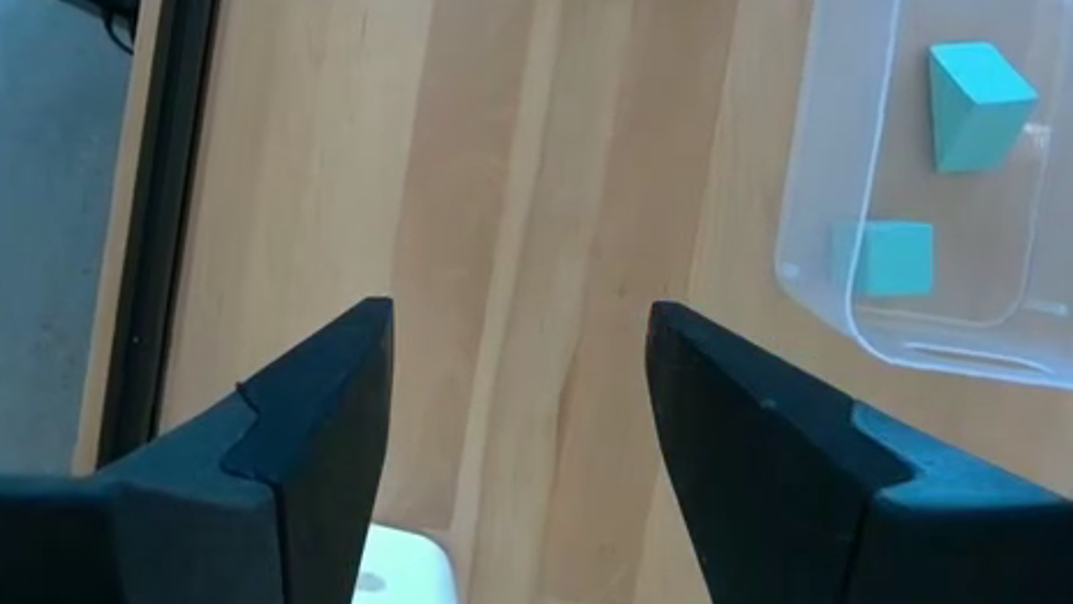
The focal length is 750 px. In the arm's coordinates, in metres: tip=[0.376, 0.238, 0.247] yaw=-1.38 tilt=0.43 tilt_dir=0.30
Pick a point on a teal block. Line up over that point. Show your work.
Teal block: at (986, 100)
Where the gripper would land: (505, 290)
Offset right in the image ≈ 0.209 m
Offset up in the image ≈ 0.082 m
Image right, in the arm's axes = (cos(yaw), sin(yaw)) = (cos(-1.38), sin(-1.38)) = (0.190, -0.982)
Image up, in the arm's axes = (-sin(yaw), cos(yaw)) = (0.982, 0.190)
Move = offset right * image right + offset up * image up = 0.209 * (0.190, -0.982) + 0.082 * (0.982, 0.190) = (0.120, -0.190) m
Target = tip + move = (0.376, 0.238) + (0.120, -0.190) = (0.496, 0.048) m
Distance to move = sqrt(0.120^2 + (-0.190)^2) = 0.225 m
Lined up already (within 0.02 m)? 0.225 >= 0.02, so no
